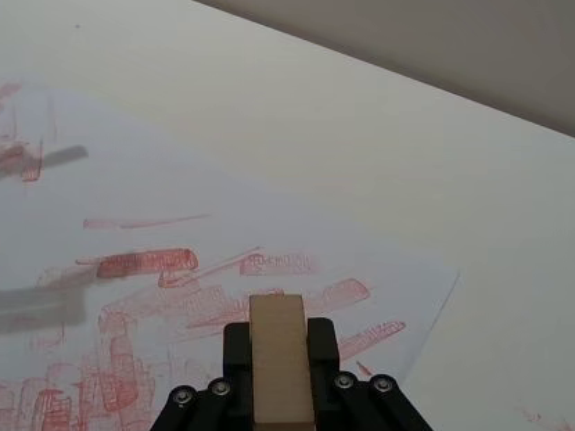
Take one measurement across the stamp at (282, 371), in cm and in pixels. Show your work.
Actual size ≈ 1.7 cm
Edge pixels: (250, 372), (309, 371)
Size in the image = √((309 - 250)² + (372 - 371)²) = 59 px
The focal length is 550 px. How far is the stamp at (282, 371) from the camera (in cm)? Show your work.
Depth = focal length × actual size / size in the image = 550 × 1.7 / 59 = 15.8 cm
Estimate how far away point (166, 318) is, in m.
0.209
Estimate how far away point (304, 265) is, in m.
0.232
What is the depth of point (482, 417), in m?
0.188
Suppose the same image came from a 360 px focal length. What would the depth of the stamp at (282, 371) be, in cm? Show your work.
Depth = focal length × actual size / size in the image = 360 × 1.7 / 59 = 10.4 cm
